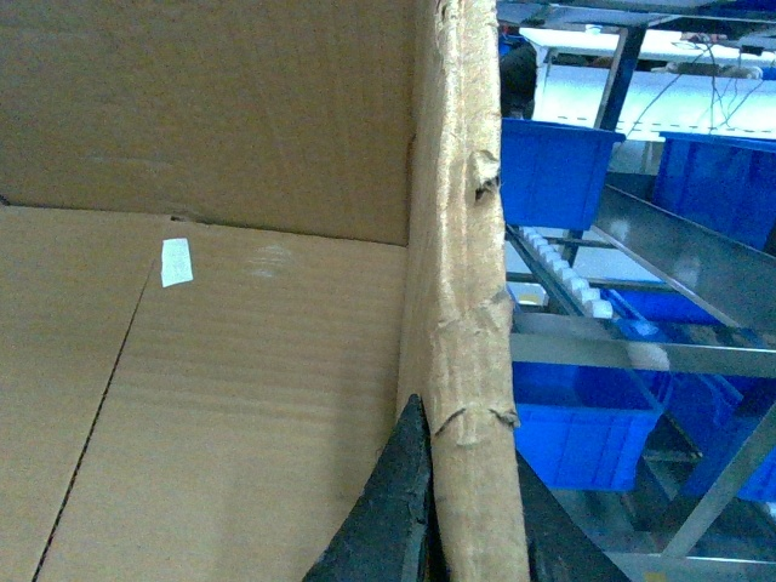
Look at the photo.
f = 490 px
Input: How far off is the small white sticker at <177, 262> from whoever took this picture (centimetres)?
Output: 29.0 centimetres.
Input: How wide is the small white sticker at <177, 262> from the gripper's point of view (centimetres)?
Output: 1.8 centimetres.
